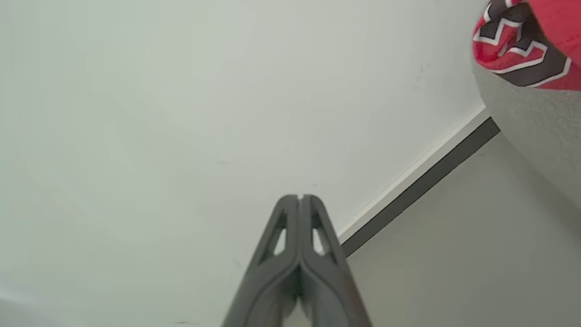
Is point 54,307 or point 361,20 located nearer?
point 361,20

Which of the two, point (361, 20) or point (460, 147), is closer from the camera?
point (361, 20)

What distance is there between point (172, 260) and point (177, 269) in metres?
0.028

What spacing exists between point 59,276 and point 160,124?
1.615 ft

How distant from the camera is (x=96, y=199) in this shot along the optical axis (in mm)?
768

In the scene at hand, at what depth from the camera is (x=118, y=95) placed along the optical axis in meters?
0.660

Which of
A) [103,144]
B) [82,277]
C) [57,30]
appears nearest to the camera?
[57,30]

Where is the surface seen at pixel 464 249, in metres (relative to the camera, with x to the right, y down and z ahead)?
(0.300, 0.149, 0.630)

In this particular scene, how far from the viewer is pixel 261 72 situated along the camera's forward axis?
645 mm

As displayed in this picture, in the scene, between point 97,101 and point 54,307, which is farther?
point 54,307

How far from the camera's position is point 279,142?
2.337 ft

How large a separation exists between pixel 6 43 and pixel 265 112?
0.427m

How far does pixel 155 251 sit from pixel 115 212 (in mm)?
127

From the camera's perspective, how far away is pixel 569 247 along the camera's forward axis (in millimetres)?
492

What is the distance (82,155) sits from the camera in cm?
71.7

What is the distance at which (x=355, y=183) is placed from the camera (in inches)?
30.08

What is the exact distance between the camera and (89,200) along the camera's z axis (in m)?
0.767

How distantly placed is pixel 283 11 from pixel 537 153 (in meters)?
0.421

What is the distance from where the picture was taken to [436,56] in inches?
25.09

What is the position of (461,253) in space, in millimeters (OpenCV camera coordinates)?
(295, 155, 630)

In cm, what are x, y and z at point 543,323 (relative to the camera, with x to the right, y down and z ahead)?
(33.3, 21.1, 46.3)

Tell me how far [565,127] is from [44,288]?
1066 millimetres

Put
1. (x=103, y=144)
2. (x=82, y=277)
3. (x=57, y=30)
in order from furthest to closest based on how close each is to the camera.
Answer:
(x=82, y=277), (x=103, y=144), (x=57, y=30)
